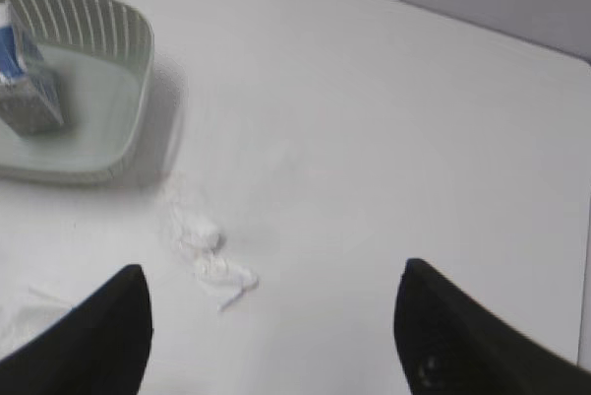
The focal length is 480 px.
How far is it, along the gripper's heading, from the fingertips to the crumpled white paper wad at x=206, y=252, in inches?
Around 10.8 in forward.
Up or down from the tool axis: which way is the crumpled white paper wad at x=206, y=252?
The gripper should go down.
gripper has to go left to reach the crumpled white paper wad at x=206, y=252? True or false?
true
